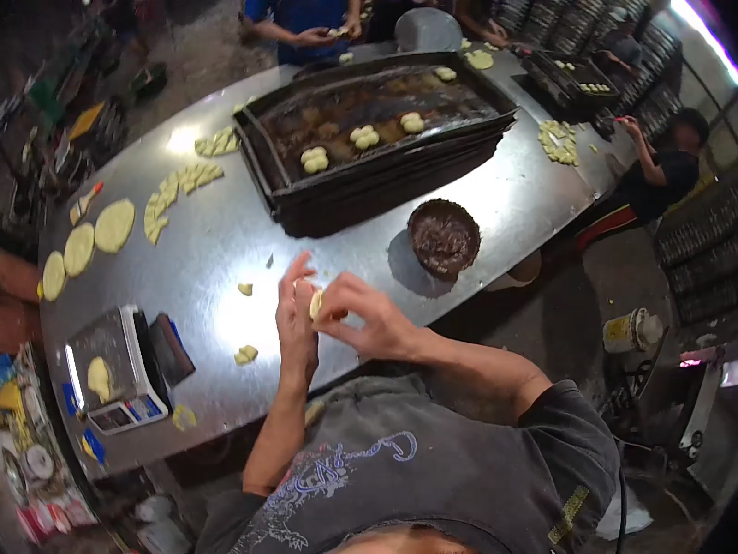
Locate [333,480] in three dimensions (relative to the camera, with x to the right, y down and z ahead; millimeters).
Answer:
(-30, 191, 215)

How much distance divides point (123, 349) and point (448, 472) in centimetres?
76.5

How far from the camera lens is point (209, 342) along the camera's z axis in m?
0.66

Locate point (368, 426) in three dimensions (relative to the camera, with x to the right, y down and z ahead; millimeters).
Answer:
(1, 192, 330)

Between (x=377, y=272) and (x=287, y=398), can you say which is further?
(x=377, y=272)

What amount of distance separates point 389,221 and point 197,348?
0.66 metres

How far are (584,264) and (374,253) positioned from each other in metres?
1.92

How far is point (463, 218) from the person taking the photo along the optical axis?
775 mm

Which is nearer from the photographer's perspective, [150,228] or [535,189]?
[150,228]

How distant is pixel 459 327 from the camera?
1755 mm

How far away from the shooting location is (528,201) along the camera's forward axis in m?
0.88

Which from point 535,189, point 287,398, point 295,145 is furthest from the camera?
point 535,189

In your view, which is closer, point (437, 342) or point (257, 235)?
point (437, 342)

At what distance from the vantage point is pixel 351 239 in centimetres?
78.4

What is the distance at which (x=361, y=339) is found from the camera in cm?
32.8

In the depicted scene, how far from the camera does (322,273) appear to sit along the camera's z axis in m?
0.74

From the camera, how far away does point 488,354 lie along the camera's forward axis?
14.90 inches

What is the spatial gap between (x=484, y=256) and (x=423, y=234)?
0.668 ft

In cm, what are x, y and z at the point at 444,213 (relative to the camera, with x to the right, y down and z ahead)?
(22.0, -18.3, 79.1)

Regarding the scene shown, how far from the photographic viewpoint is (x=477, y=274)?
2.566 ft

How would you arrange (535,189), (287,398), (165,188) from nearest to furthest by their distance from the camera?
(287,398) < (165,188) < (535,189)

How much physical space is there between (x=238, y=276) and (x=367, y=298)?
551 mm

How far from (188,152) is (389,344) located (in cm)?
99.9
